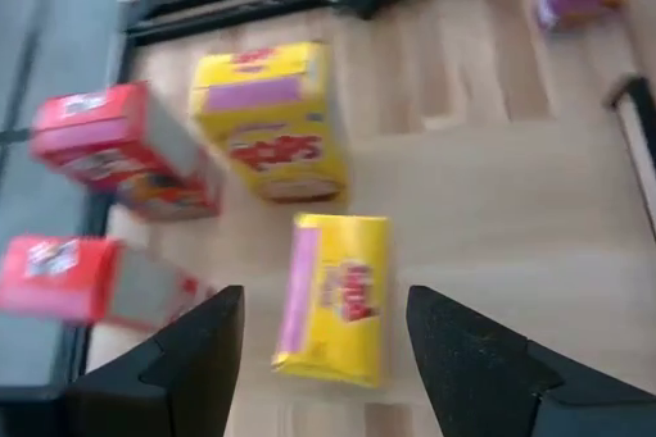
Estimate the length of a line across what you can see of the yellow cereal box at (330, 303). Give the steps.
Physical span ≈ 6.9 cm
Opposite edges: (327, 379), (335, 215)
Apparent span = √((335 − 327)² + (379 − 215)²) = 164 px
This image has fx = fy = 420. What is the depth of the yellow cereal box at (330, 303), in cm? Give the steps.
Depth = focal length × physical span ÷ apparent span = 420 × 6.9 ÷ 164 = 17.7 cm
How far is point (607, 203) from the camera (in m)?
0.266
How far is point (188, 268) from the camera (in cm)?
32.9
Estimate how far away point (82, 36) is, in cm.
198.3
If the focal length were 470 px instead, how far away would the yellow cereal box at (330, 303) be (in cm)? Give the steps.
Depth = focal length × physical span ÷ apparent span = 470 × 6.9 ÷ 164 = 19.8 cm
